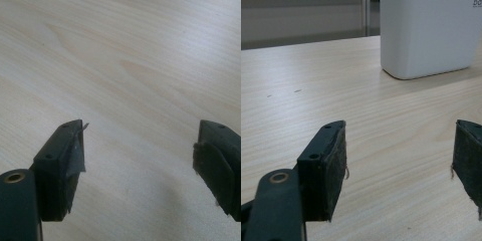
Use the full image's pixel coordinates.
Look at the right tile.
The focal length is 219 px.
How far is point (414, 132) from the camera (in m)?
0.209
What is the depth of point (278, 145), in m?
0.187
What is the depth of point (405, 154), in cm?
18.5
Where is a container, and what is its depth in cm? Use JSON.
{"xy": [432, 34], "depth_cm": 27.4}
